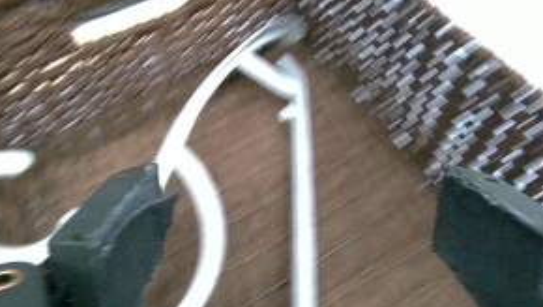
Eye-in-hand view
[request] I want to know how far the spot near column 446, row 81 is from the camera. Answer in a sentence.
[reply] I'd estimate 9.1 inches.
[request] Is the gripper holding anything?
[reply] No, nothing is visible between the gripper's dark fingers.
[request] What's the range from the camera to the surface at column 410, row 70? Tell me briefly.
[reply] Around 9.9 inches.
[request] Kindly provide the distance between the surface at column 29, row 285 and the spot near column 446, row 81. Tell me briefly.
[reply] Roughly 8.9 inches in a straight line.
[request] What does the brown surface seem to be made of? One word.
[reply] Wood
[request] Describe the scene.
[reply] Thin white curved and straight pieces lie on or above a brown surface with a wood-like look. Woven brown material with pale flecks runs along the top left and the right. Dark gripper fingers show at the lower left and right edges, and the picture is rather blurry.
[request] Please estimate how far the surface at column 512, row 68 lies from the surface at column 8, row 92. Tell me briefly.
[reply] Just about 11.6 inches.
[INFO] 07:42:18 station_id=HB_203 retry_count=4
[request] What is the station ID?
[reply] The station ID is HB_203.
